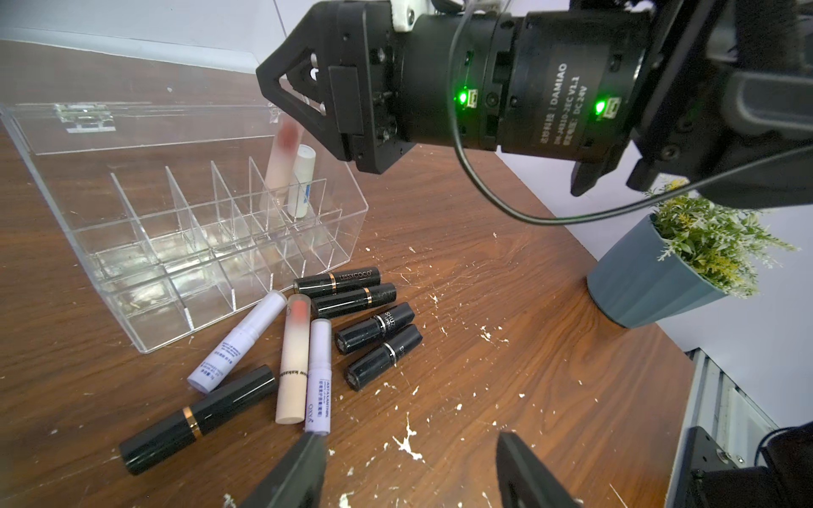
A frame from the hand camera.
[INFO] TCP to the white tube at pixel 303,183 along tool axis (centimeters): 23
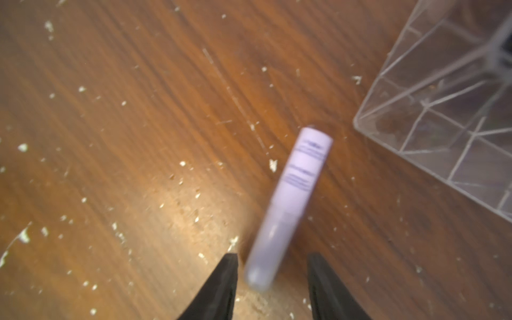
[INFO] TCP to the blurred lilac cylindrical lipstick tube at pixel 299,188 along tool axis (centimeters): 2
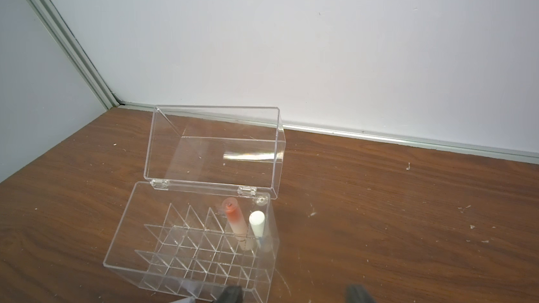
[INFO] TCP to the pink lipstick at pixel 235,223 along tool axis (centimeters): 16
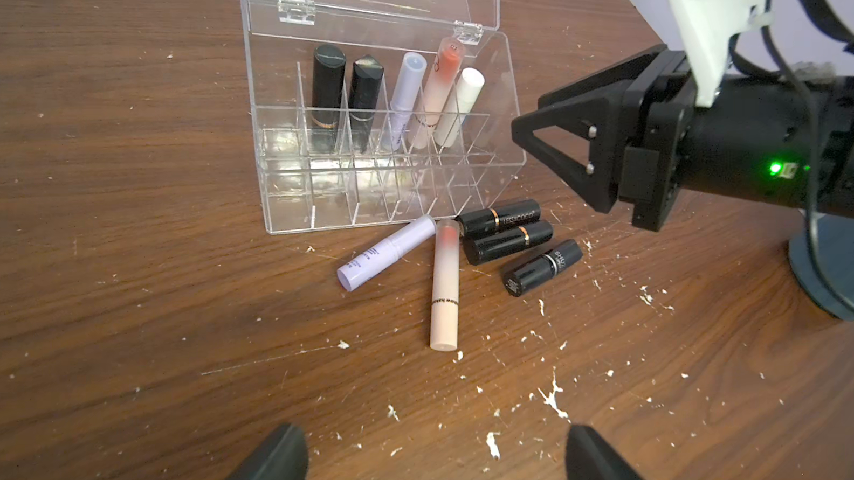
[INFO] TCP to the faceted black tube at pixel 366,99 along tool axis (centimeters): 21
